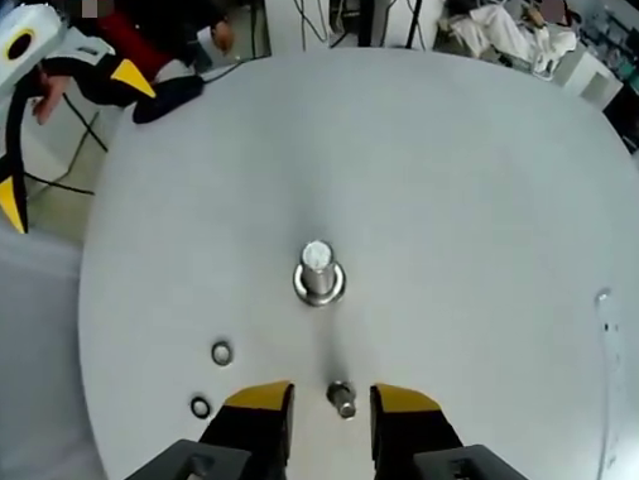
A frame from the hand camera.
- the spot at (413, 56) vs the spot at (467, 200) depth delta: 0.112 m
- the spot at (110, 209) vs the spot at (298, 272) depth delta: 0.052 m
- sensor-to-spot at (370, 178) distance: 0.237 m
- distance from camera to the spot at (342, 181): 0.237 m
- the spot at (543, 292) depth estimate: 0.190 m
- direct distance the spot at (298, 272)–the spot at (543, 292): 0.235 m
